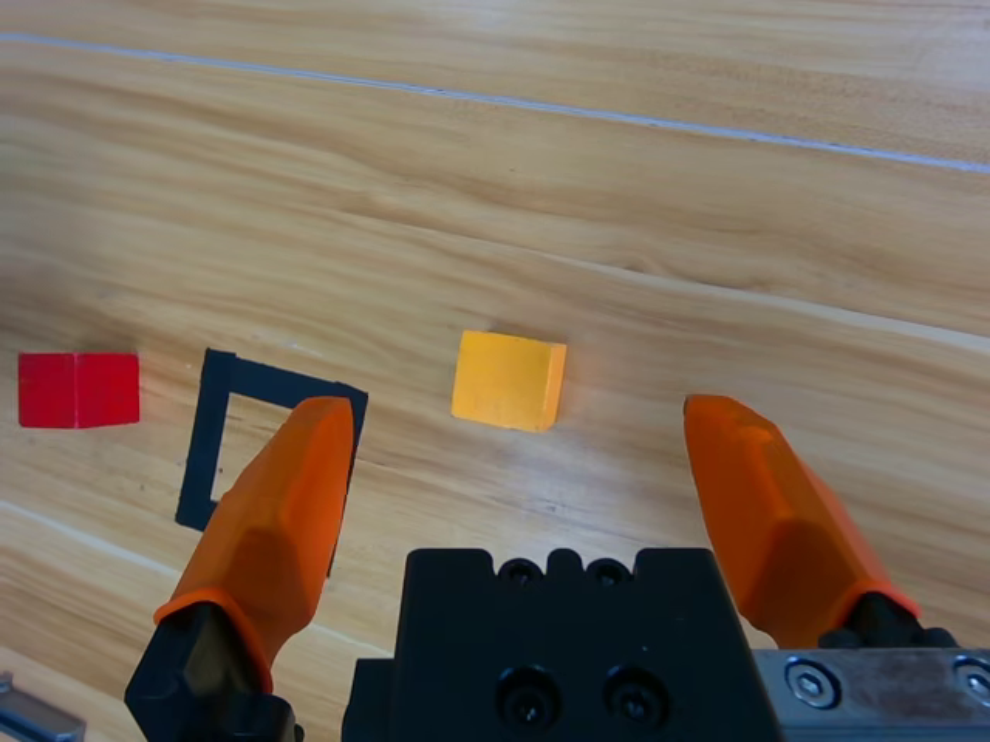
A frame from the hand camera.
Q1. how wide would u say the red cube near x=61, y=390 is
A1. About 3.9 cm.

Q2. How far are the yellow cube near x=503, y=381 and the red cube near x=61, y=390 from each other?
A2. Estimated: 24.0 cm.

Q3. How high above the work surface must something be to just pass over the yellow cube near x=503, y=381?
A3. Its top is 3.9 cm up.

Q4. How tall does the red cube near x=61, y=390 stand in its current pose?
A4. I'd say 4.0 cm.

